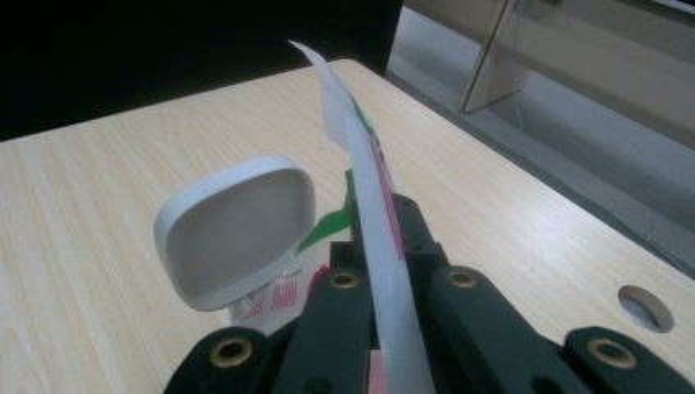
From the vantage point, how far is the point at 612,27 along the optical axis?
1.230 metres

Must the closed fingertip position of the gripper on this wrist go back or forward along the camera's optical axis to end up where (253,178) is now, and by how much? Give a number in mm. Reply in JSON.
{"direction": "forward", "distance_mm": 34}

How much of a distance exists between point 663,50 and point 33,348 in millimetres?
1662

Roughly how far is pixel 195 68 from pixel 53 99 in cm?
27.7

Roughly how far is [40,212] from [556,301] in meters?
0.491

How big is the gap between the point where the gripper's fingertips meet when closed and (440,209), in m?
0.305

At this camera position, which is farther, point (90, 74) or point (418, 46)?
point (418, 46)

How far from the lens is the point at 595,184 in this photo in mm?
1530

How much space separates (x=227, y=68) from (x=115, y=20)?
25.8cm

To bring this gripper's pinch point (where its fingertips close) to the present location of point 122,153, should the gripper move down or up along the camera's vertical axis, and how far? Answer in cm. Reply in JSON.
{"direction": "up", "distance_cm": 5.5}

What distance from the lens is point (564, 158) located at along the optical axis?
1632 millimetres

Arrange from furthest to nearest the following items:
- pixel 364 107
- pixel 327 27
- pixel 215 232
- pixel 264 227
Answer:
pixel 327 27 → pixel 364 107 → pixel 264 227 → pixel 215 232

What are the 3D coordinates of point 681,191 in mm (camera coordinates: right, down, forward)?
(1492, -25, 1580)

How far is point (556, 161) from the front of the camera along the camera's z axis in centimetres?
161.1

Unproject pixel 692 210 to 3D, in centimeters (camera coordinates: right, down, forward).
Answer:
(145.7, 5.9, 149.3)

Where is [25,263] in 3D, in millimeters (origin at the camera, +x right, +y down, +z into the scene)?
(-266, 55, 294)

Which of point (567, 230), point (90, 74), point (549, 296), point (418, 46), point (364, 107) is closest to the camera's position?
point (549, 296)

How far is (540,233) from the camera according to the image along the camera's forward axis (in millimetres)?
395

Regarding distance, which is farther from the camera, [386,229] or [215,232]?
[215,232]

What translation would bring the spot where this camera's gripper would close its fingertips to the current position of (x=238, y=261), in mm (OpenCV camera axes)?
(-62, 25, 62)

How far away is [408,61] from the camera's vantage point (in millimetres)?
2127

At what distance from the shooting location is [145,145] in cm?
41.0

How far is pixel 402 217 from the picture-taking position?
9.4 centimetres

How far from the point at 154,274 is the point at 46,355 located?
0.084 m

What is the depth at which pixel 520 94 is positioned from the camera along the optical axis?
2.017 metres

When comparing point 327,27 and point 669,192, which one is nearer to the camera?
point 327,27

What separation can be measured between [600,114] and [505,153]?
33.61 inches
